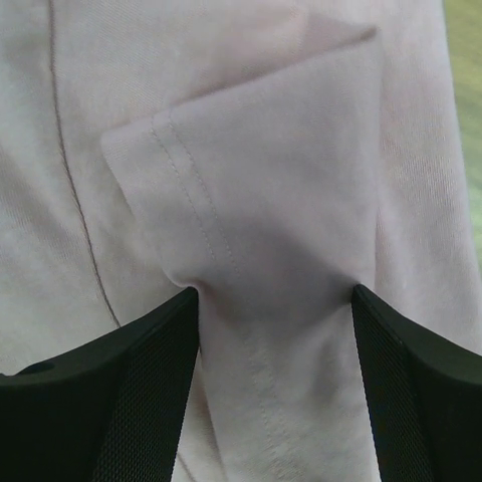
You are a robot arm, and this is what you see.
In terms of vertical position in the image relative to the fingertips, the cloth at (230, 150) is further up.
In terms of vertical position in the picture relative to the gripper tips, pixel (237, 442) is further down.
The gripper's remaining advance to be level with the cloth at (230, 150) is 2.9 cm.
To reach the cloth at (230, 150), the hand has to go left.
